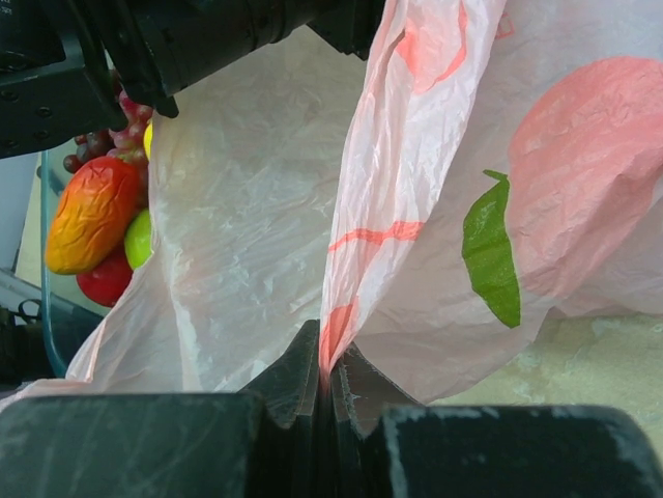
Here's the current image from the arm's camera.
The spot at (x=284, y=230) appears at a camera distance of 259 millimeters.
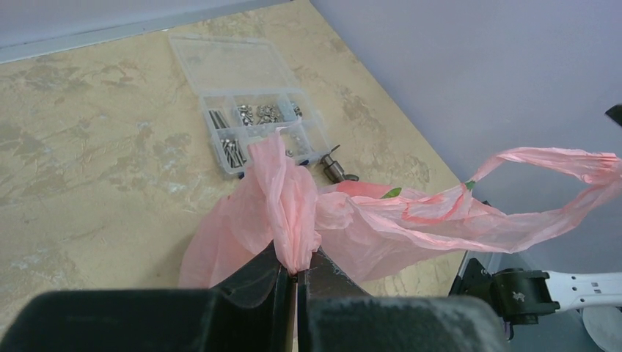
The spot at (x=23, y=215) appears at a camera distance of 330 millimeters.
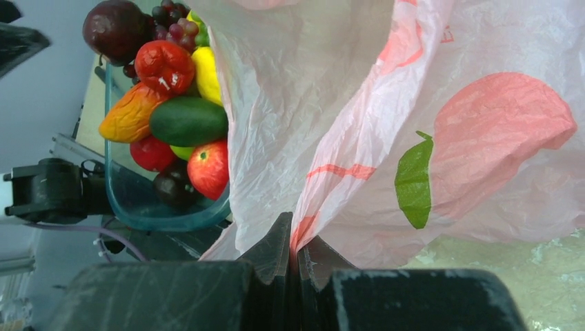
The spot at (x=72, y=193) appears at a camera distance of 419 millimeters.
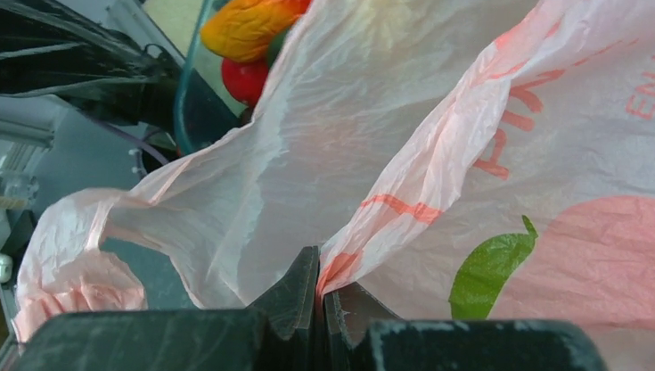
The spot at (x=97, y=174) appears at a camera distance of 604 millimeters.
